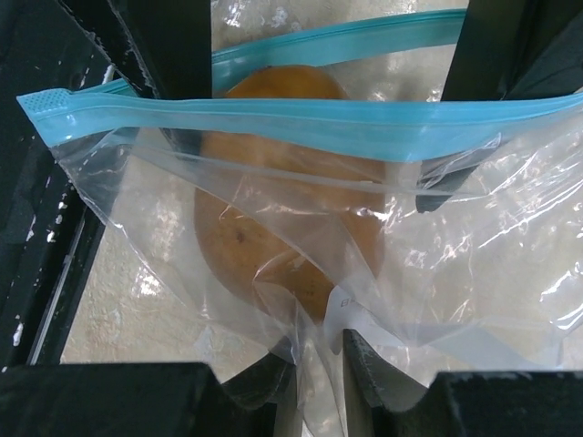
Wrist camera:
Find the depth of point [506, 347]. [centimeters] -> 18.0 cm
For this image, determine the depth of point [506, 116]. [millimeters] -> 87 mm
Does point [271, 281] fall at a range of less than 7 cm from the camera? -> no
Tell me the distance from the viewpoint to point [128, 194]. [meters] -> 0.171 m
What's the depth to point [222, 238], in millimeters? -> 131 mm
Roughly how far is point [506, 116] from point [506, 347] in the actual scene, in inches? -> 5.4 in
